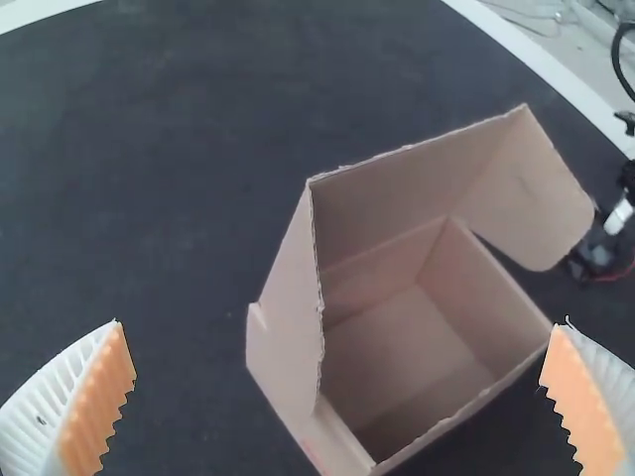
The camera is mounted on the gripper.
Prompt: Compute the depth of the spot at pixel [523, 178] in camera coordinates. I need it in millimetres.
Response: 346

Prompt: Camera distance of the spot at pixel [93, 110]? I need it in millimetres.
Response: 547

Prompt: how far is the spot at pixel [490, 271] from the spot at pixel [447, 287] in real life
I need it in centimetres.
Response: 5.5

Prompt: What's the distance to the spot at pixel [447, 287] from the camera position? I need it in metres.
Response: 0.442

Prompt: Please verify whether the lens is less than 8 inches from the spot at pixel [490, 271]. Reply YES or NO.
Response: NO

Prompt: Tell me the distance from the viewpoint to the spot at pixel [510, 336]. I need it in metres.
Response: 0.398

